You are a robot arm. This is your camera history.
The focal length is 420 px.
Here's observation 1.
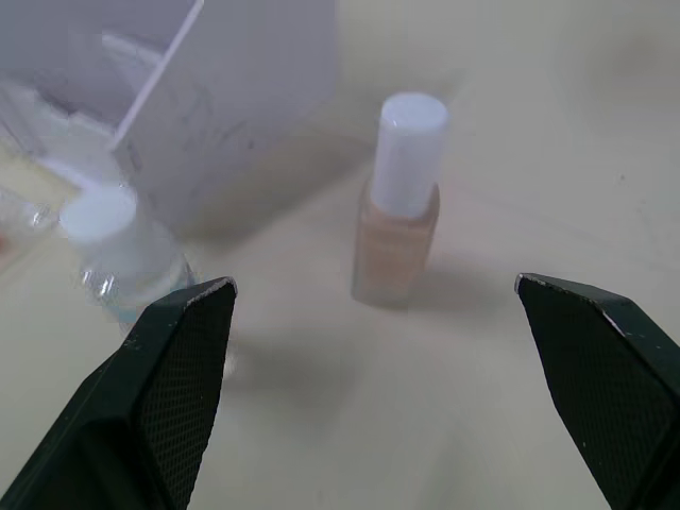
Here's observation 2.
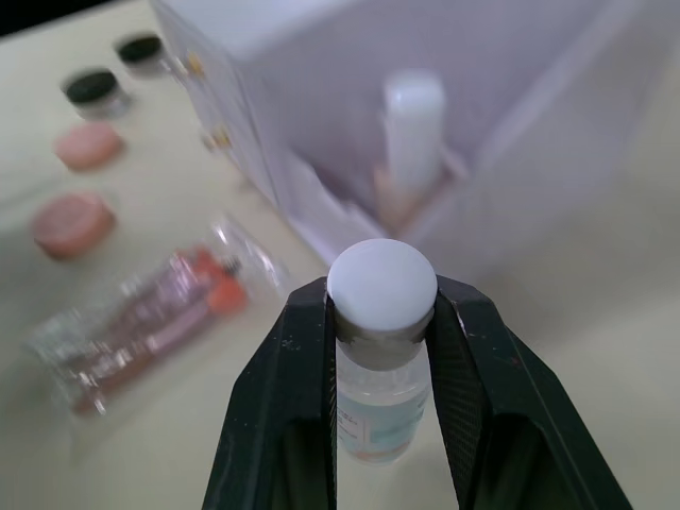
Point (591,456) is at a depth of 0.056 m.
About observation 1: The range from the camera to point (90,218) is 0.123 m.
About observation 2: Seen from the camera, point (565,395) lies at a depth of 0.061 m.
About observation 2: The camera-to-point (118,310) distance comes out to 0.260 m.
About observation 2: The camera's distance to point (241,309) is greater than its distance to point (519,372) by 0.187 m.
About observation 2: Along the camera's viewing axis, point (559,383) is 0.062 m out.
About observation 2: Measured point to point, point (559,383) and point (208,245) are 0.258 m apart.
